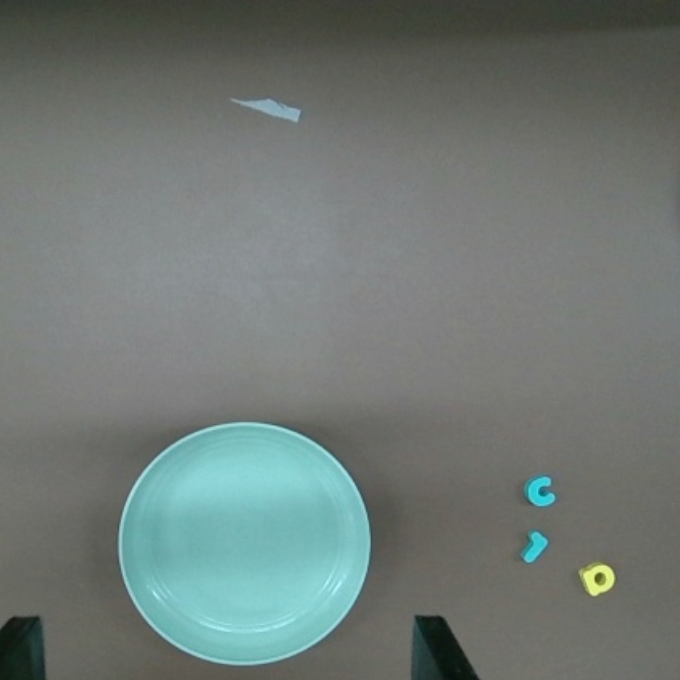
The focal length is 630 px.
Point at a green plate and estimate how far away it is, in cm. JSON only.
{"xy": [244, 540], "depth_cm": 51.2}
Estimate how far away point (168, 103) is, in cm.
47.9
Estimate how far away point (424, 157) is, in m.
0.491
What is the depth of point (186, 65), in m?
0.477
